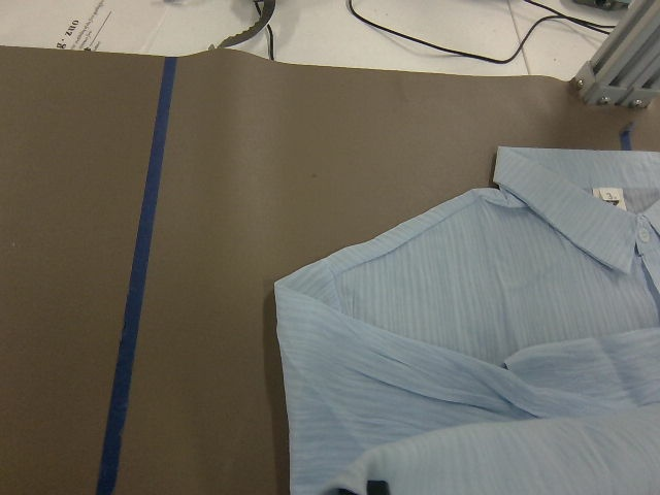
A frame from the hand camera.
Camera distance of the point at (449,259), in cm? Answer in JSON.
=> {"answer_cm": 35.3}
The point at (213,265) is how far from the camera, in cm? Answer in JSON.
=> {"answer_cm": 33.1}
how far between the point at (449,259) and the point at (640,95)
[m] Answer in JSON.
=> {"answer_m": 0.252}
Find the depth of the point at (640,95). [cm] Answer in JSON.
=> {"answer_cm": 42.8}
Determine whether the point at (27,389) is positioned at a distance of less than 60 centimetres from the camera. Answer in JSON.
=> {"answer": true}
